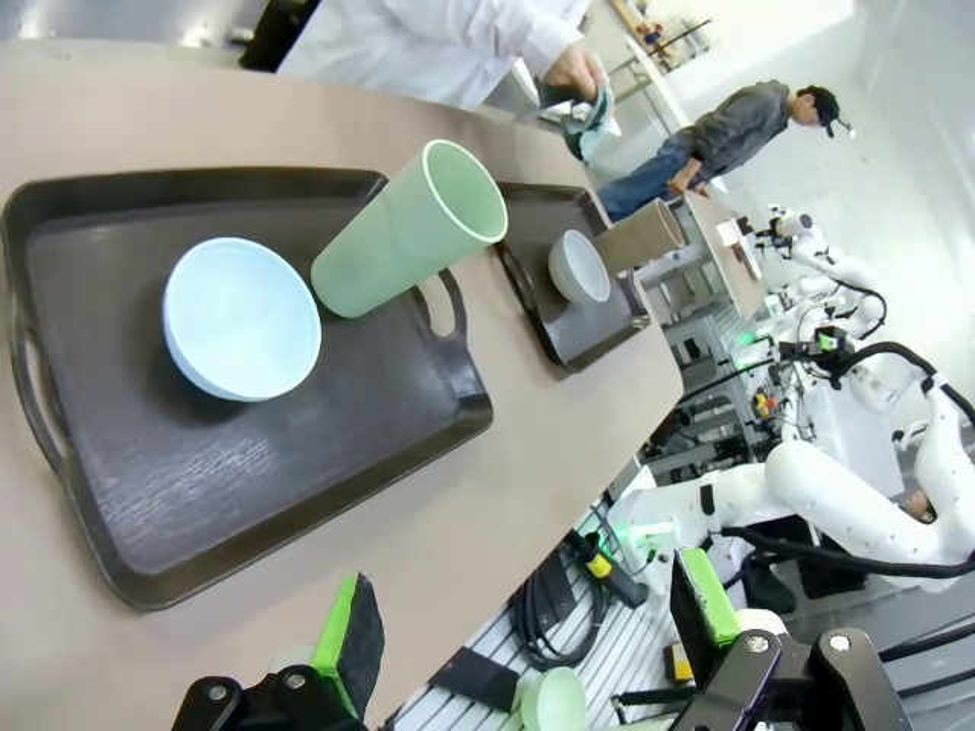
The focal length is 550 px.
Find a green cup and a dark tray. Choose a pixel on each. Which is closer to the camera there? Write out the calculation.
Green cup: pixel (437, 212), depth ≈ 39.1 cm
Dark tray: pixel (188, 483), depth ≈ 32.7 cm
Depths: 32.7 < 39.1
Answer: dark tray
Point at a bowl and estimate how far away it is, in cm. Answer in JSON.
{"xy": [576, 270], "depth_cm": 85.5}
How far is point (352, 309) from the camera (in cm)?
50.2
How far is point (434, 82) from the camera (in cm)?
81.2
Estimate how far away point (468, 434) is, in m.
0.587
